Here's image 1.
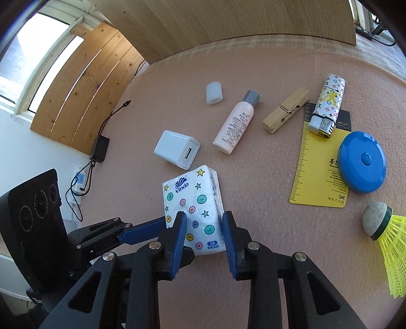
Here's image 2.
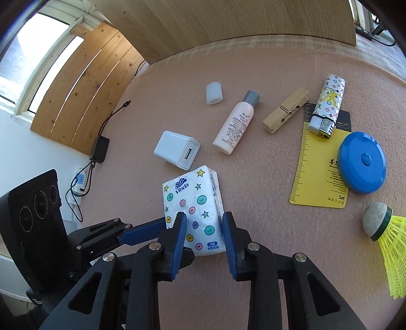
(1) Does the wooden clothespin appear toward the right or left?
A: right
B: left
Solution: A
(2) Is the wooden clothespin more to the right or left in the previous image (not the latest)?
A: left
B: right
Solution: B
